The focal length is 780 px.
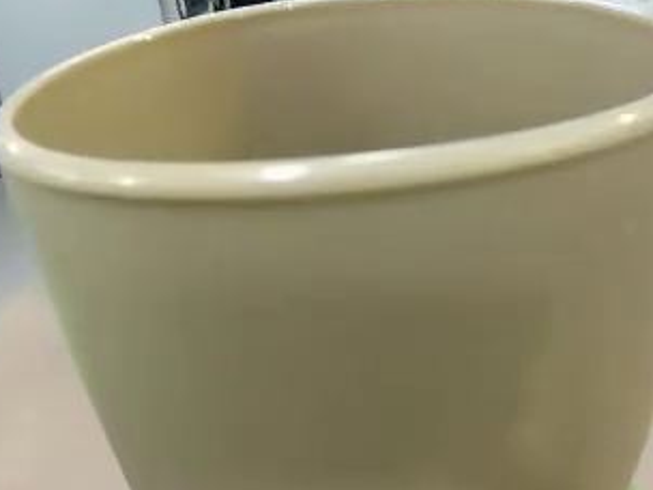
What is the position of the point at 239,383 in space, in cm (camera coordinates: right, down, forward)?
(-0.8, 1.2, 6.6)

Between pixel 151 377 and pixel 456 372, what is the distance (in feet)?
0.090

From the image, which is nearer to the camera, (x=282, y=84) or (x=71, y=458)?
(x=282, y=84)

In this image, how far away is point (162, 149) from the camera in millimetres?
117

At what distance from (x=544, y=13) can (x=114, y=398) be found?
7.9 centimetres

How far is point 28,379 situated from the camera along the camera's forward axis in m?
0.538

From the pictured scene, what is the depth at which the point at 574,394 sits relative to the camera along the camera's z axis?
70 mm

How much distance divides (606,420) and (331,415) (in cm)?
3.0

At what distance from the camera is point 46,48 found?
3.925 metres

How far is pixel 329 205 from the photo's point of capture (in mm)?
55

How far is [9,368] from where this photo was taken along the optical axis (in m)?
0.555

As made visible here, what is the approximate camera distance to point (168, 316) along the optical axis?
0.064 meters

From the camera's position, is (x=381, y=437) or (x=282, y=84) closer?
(x=381, y=437)

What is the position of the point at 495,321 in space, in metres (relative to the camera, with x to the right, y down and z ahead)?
(0.014, 0.006, 0.062)

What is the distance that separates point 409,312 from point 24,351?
575 mm

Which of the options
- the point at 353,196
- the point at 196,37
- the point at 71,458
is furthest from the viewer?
the point at 71,458

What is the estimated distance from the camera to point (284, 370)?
64 millimetres

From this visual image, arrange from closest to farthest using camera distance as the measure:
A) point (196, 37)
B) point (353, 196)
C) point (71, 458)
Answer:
point (353, 196)
point (196, 37)
point (71, 458)

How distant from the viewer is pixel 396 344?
0.062 meters

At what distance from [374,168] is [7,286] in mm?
3033

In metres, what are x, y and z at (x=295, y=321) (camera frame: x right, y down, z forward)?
(-0.002, 0.006, 0.061)

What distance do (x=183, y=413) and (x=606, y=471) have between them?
1.86 inches
